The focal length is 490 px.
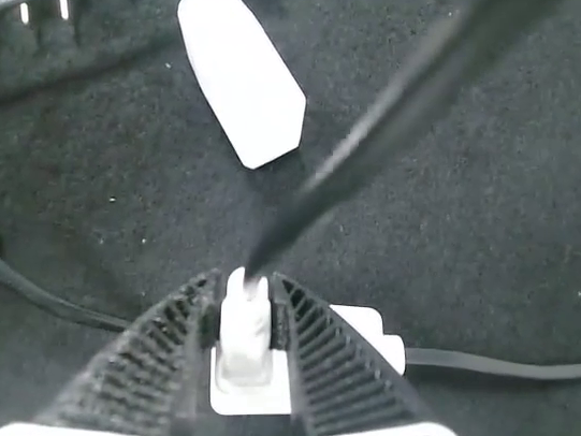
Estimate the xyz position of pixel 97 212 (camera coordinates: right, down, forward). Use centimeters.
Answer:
(-5.9, -0.2, 14.8)

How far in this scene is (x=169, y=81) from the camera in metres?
0.156

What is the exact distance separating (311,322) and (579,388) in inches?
3.99

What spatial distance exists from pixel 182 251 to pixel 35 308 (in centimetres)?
4.6

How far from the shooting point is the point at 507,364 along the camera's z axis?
0.155m

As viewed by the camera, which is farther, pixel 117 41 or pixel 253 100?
pixel 117 41

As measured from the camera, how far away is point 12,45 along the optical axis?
0.500 ft

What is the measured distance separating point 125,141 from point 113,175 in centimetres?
1.2

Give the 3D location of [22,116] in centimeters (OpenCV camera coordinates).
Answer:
(-8.3, -3.1, 15.0)

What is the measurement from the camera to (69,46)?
15.4 centimetres

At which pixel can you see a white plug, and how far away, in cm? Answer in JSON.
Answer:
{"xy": [247, 337], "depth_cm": 11.5}

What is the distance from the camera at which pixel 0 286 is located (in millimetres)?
143

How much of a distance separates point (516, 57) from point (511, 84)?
1.0cm

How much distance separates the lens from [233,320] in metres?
0.116

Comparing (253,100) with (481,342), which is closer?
(253,100)

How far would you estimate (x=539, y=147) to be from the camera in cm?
16.6

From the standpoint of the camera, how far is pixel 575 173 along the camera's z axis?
0.546 ft
